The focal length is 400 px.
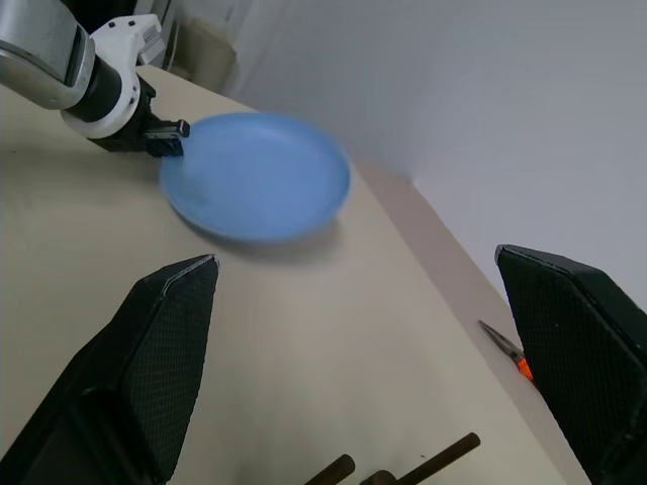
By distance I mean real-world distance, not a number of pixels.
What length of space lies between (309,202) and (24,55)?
0.897 ft

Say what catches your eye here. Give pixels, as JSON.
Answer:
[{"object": "blue plate", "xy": [257, 186]}]

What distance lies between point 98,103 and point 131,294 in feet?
0.93

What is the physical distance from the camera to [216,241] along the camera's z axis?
1.205 ft

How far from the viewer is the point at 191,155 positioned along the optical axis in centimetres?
42.7

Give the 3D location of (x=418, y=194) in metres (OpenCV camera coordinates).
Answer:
(0.204, -0.098, 0.816)

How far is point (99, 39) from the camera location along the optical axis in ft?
1.05

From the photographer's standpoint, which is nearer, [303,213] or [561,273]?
[561,273]

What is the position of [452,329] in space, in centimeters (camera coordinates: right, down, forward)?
(16.1, 10.6, 47.8)

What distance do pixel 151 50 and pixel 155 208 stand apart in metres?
0.14

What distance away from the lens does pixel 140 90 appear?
1.084ft

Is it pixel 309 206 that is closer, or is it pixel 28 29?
pixel 28 29

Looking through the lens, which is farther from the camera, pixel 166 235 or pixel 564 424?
pixel 166 235

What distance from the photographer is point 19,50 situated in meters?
0.23

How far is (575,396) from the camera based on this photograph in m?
0.07

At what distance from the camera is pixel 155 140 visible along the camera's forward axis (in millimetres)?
368

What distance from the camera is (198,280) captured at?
0.289ft
